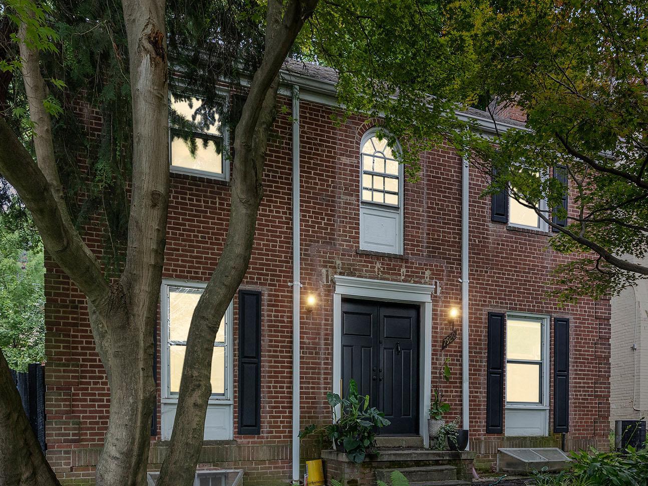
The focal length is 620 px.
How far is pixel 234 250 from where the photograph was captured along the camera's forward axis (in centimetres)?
418

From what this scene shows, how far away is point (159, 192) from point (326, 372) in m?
5.48

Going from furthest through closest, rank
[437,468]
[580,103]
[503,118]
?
[503,118]
[437,468]
[580,103]

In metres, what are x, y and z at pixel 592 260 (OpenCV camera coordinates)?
(3.45, 0.23, 7.96)

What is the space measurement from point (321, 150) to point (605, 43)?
163 inches

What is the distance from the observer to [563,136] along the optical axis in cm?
632

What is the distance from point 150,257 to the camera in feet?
12.6

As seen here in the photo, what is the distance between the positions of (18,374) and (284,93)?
16.6 feet

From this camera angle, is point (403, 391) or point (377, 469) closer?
point (377, 469)

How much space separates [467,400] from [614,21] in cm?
591

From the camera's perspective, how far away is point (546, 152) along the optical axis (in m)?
6.88

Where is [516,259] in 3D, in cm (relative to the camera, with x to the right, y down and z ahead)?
(328, 29, 1056)

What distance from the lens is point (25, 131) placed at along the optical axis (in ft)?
21.4

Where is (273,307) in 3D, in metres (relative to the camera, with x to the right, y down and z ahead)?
(-0.70, 0.90, 8.65)

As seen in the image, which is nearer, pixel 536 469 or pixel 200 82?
pixel 200 82

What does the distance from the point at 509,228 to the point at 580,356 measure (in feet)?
8.62

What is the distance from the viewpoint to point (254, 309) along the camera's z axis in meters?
8.51

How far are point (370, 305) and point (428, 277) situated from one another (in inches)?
41.6

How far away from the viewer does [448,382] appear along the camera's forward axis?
961cm

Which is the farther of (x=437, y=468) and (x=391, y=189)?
(x=391, y=189)

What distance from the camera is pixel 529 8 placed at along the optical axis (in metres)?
6.47

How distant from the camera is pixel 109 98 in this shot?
617cm

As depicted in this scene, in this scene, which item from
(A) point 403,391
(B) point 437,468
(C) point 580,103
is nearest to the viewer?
(C) point 580,103
